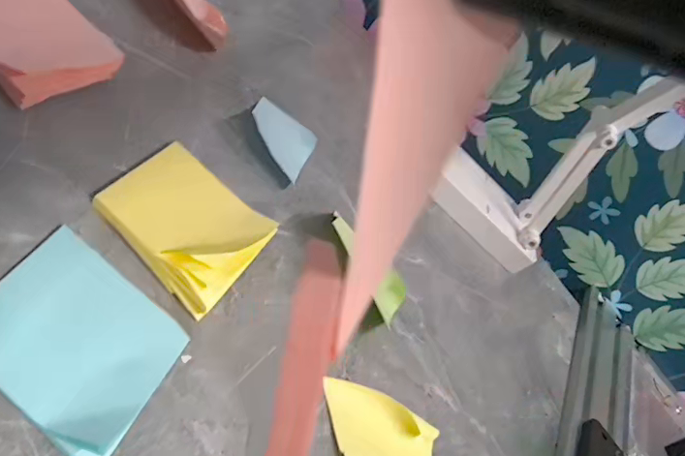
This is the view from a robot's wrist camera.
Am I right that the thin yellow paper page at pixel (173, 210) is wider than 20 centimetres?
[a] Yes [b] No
[b] No

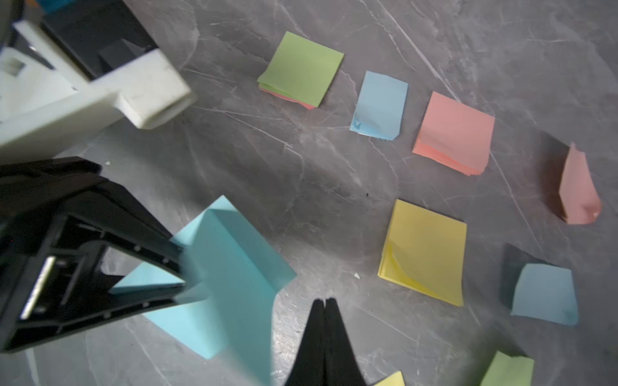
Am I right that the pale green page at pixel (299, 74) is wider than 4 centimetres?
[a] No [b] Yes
[b] Yes

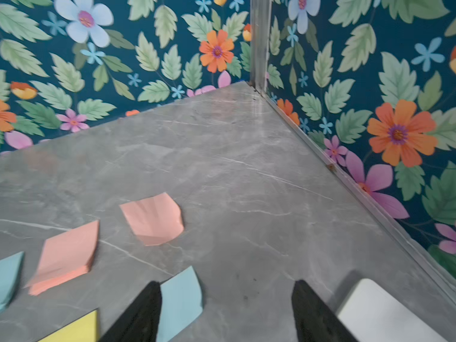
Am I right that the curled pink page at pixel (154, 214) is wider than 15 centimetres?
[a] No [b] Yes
[a] No

